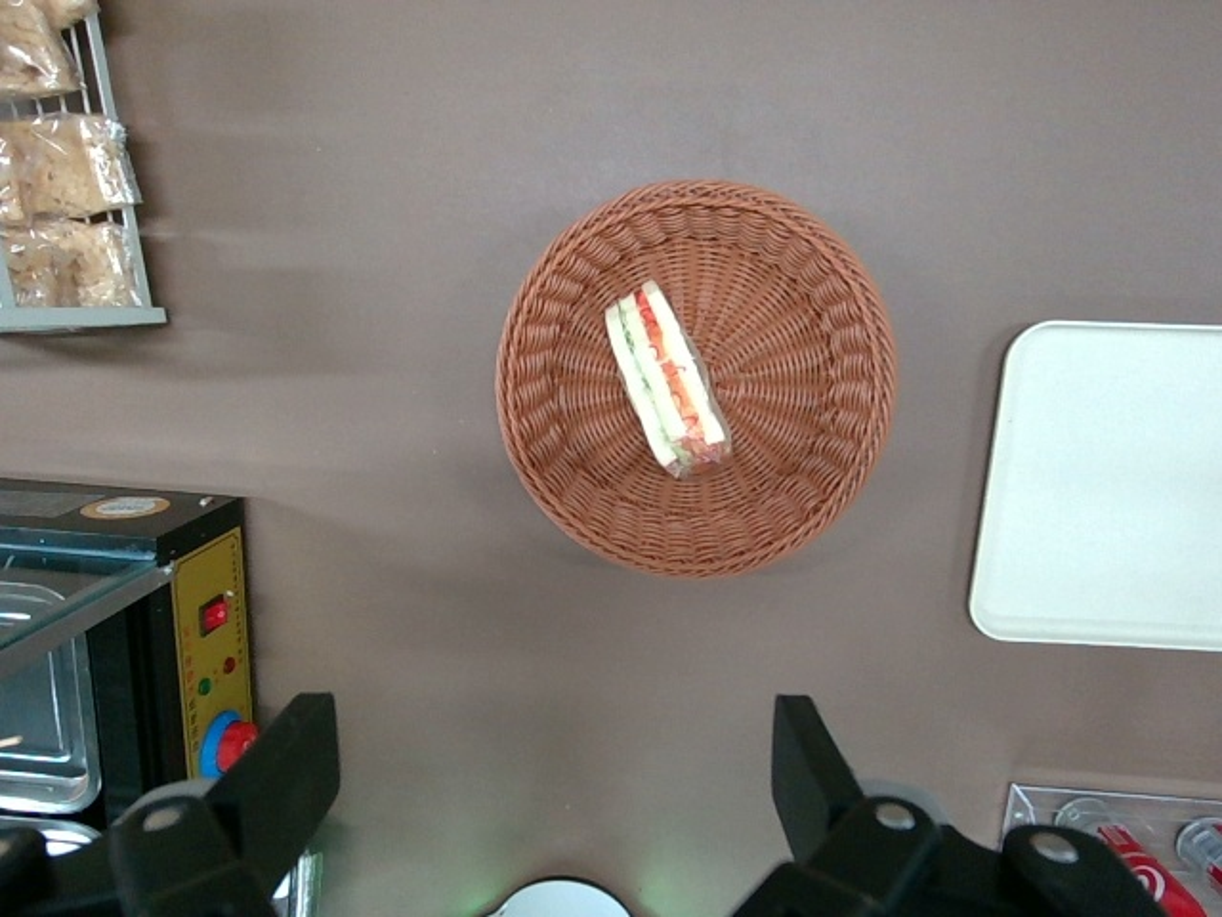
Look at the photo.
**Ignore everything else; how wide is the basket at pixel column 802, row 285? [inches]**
about 11.5 in

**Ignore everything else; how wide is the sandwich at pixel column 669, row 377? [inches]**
about 2.2 in

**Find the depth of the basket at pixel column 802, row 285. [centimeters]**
about 56.0 cm

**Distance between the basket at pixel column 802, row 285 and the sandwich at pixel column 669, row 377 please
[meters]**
about 0.141 m

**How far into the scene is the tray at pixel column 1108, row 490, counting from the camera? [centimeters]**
about 59.5 cm

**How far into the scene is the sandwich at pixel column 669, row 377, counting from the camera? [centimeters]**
about 50.5 cm

